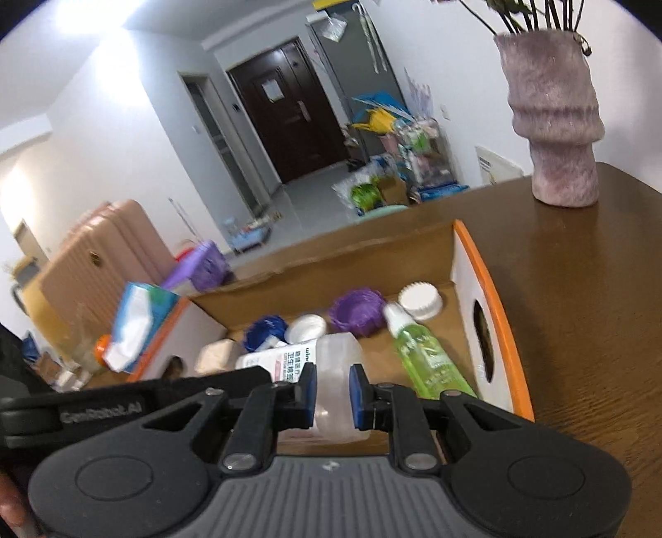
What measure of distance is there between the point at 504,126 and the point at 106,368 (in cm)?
128.4

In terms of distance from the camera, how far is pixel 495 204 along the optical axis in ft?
1.265

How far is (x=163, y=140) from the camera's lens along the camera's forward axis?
210.8cm

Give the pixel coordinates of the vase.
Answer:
(552, 120)

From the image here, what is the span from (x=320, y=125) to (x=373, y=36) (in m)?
2.123

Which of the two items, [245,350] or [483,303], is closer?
[483,303]

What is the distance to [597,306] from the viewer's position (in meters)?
0.196

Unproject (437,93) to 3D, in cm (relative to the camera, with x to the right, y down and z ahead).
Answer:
(56.6, -110.8, 132.1)

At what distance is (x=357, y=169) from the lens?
3574 millimetres

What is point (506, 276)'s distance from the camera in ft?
0.899

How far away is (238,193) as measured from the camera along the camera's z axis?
3.246 m

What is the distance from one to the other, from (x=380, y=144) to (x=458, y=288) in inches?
105.72

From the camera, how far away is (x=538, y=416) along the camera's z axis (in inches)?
6.36

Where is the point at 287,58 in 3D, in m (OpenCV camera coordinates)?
(-0.635, -3.370, 3.326)

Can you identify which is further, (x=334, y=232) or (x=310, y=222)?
(x=310, y=222)

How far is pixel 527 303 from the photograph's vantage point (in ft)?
0.777

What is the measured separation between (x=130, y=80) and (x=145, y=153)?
2.469 feet

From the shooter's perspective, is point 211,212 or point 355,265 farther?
point 211,212
